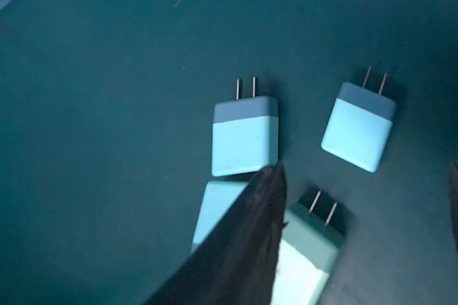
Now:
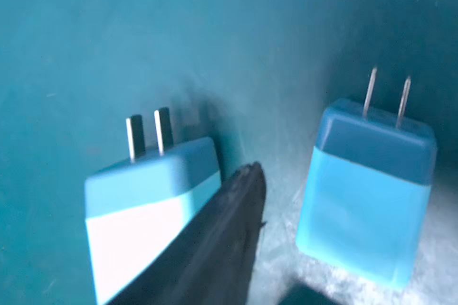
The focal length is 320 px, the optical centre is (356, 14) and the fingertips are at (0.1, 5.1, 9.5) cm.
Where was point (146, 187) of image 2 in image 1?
[246, 110]
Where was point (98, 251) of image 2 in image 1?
[217, 138]
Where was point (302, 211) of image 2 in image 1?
[326, 129]
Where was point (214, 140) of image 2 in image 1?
[277, 100]
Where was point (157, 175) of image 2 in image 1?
[253, 105]
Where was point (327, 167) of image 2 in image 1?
[342, 107]
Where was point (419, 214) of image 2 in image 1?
[386, 134]
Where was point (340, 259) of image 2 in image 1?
[343, 151]
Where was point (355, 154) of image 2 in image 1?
[357, 102]
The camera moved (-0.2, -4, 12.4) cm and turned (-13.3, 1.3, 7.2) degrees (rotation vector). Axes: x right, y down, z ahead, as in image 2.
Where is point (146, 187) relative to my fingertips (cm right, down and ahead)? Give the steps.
Match in image 1: (246, 110)
Lens distortion: small
With the camera's turn undone = (246, 110) rotated by (13.3, -1.3, -7.2) degrees = (251, 46)
Disparity in y = 46 - 187 = -141 px
Pixels from centre = 46 - 14 = 32 px
Depth = (focal length * move down - pixels from centre * move ahead) / disparity = (320 * (-4) - 32 * 12.4) / (-141) = (-1280 - 396.8) / (-141) = -1676.8 / (-141) = 11.9 cm
Right of the camera ≈ -7.9 cm
Down from the camera ≈ 6.0 cm
Offset = (right, down, depth) - fingertips = (-7.9, 6.0, 11.9) - (0.1, 5.1, 9.5) = (-8.0, 0.9, 2.4) cm
Would closing now pinch that exact spot? no
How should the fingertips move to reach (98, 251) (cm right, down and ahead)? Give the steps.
Match in image 1: (217, 138)
Lens distortion: small
With the camera's turn undone = (217, 138) rotated by (13.3, -1.3, -7.2) degrees = (229, 75)
Disparity in y = 75 - 251 = -176 px
Pixels from centre = 75 - 14 = 61 px
Depth = (focal length * move down - pixels from centre * move ahead) / disparity = (320 * (-4) - 61 * 12.4) / (-176) = (-1280 - 756.4) / (-176) = -2036.4 / (-176) = 11.6 cm
Right of the camera ≈ -9.4 cm
Down from the camera ≈ 8.1 cm
Offset = (right, down, depth) - fingertips = (-9.4, 8.1, 11.6) - (0.1, 5.1, 9.5) = (-9.5, 3.0, 2.1) cm
Would closing now pinch that exact spot? no
